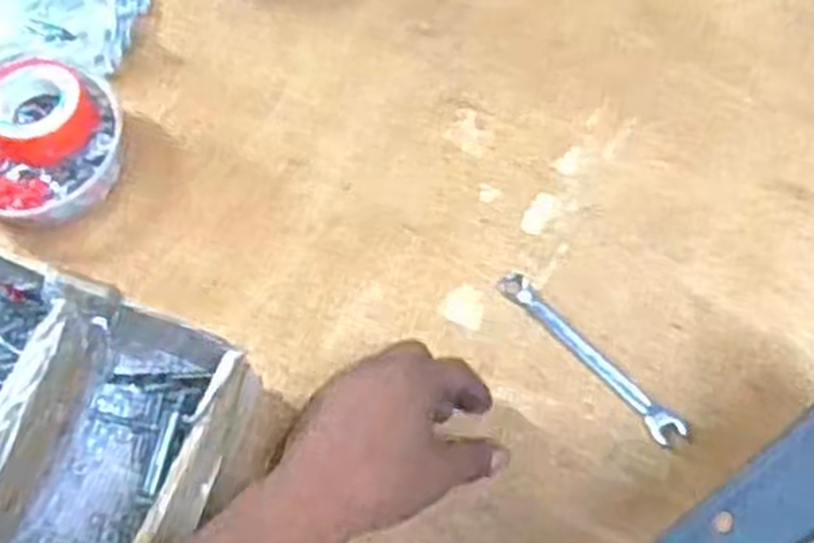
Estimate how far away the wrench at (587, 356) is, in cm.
58.9
